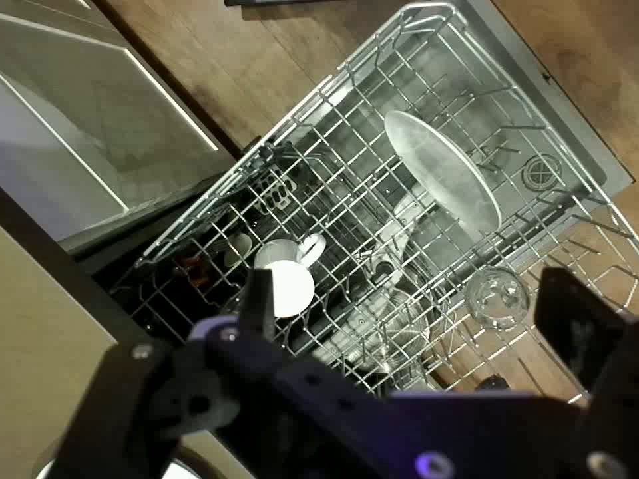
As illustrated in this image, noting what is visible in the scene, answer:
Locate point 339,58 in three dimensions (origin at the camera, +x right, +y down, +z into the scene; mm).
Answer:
(52, -464, 1250)

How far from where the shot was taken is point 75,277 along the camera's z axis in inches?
17.83

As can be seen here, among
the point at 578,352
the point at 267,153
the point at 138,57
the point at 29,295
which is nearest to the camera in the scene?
the point at 578,352

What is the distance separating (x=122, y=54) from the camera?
1106 mm

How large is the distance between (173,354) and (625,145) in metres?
1.336

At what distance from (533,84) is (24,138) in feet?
3.192

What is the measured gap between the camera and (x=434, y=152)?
590 millimetres

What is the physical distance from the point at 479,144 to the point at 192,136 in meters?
0.644

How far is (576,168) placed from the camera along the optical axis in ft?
1.875

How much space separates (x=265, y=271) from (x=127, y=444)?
0.080 metres

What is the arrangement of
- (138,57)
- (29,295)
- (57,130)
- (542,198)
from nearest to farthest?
(29,295) → (57,130) → (542,198) → (138,57)

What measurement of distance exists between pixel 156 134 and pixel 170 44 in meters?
0.481

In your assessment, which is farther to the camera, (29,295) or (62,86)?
(62,86)

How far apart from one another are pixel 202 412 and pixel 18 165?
0.513 m

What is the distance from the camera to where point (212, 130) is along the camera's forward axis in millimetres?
1327

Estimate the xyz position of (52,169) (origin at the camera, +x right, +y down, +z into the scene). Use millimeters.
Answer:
(-309, -81, 565)

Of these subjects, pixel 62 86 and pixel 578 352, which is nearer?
pixel 578 352

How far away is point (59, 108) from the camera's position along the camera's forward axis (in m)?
0.684

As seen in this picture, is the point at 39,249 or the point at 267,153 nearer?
the point at 39,249

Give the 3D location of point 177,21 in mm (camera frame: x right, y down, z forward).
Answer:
(-366, -562, 1257)

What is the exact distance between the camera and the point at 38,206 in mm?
501

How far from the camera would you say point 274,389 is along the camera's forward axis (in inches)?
3.53

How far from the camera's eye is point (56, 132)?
633 millimetres
